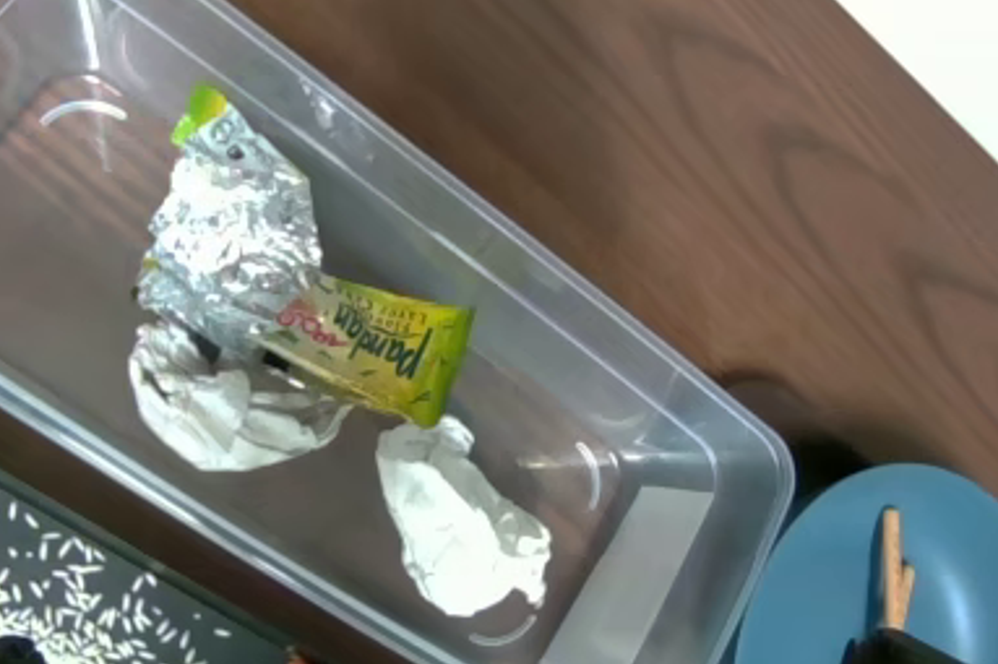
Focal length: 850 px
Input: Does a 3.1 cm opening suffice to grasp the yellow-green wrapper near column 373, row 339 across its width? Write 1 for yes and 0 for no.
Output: 0
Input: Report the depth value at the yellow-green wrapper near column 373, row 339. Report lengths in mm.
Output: About 322 mm from the camera.
